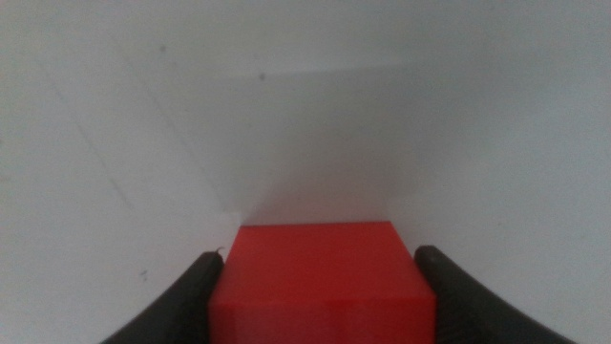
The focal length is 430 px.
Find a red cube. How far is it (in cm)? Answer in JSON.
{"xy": [320, 282], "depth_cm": 10.1}
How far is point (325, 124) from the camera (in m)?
0.138
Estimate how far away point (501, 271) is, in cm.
15.1
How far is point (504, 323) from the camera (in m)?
0.078
